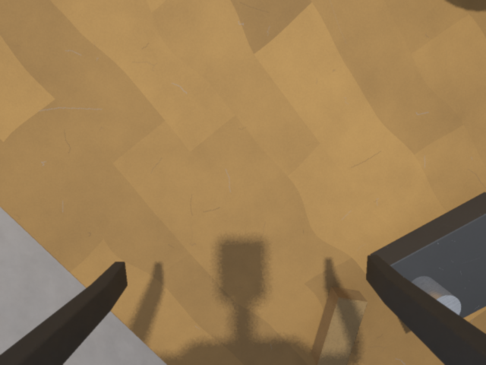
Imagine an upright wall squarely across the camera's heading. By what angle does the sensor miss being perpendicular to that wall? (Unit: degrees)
approximately 13°
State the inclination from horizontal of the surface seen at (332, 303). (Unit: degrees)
approximately 89°
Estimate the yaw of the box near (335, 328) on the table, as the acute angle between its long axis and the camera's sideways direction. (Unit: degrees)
approximately 77°
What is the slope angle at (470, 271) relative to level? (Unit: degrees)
approximately 0°
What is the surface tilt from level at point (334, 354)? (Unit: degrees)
approximately 0°
